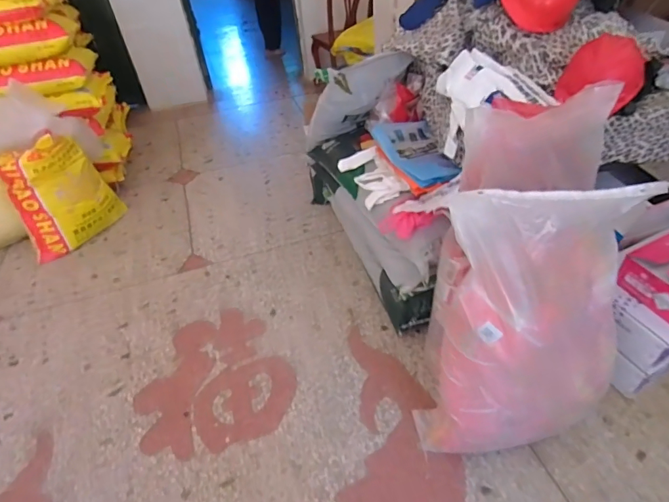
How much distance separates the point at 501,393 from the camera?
98.8cm

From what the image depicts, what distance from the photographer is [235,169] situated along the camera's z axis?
2295 mm

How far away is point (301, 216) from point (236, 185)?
440mm

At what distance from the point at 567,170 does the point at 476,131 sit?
0.299 metres

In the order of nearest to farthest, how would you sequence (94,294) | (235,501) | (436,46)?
(235,501)
(436,46)
(94,294)

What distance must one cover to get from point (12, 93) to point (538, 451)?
7.560ft

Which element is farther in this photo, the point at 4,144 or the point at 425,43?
the point at 4,144

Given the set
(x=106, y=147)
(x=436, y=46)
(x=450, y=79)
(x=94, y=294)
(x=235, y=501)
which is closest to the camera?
(x=235, y=501)

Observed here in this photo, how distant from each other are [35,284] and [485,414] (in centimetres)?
181.9

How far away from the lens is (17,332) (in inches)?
64.38

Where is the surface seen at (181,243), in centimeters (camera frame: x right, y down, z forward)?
(-68.7, -3.4, 192.0)

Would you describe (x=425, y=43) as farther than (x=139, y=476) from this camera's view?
Yes

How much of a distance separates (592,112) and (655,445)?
0.935 m

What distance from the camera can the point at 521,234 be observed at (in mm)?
863

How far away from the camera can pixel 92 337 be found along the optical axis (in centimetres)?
159.3

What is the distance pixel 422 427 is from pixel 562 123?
0.919m

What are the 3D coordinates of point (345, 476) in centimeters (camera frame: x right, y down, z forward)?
(3.2, 62.7, 118.3)

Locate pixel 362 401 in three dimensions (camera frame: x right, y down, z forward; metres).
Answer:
(0.090, 0.476, 1.340)

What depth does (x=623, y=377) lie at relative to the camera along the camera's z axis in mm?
1215

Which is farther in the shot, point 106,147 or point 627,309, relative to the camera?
point 106,147

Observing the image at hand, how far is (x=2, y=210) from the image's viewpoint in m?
1.906

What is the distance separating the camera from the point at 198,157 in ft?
8.028

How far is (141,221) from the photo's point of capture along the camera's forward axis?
2049 mm
